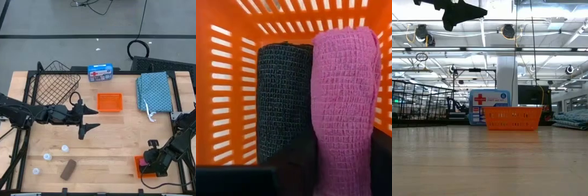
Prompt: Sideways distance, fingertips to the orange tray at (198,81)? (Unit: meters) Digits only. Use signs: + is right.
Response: -0.073

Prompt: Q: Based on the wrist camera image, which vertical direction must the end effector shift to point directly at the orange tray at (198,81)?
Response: up

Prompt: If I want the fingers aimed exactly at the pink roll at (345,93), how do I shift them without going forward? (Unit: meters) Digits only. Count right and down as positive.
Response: 0.001, -0.030

